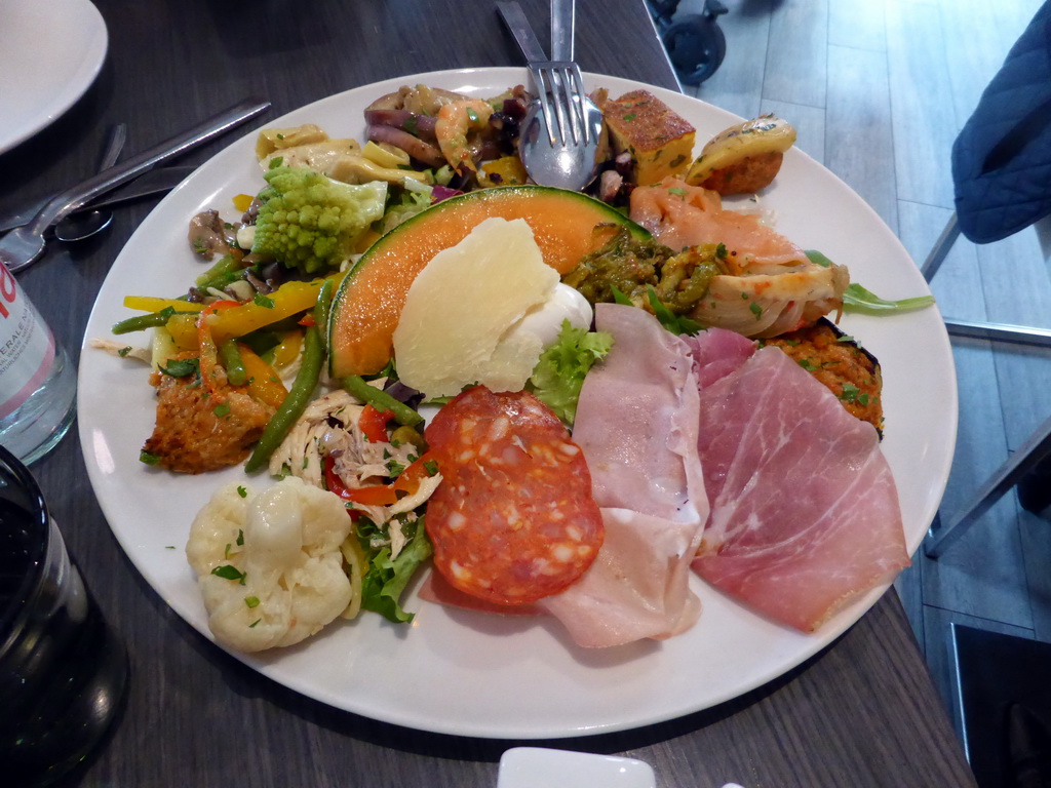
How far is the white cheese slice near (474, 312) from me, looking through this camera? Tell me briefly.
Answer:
From the lens, the white cheese slice near (474, 312) is about 309mm away.
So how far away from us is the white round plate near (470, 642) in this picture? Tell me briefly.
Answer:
The range from the camera to the white round plate near (470, 642) is 261mm.
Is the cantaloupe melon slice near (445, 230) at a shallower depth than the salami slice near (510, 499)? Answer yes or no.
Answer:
no
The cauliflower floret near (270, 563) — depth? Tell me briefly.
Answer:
The cauliflower floret near (270, 563) is at a depth of 246mm.
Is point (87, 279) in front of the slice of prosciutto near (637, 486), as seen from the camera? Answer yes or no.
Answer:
no
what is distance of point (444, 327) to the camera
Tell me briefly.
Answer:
In camera coordinates, point (444, 327) has a depth of 311mm.
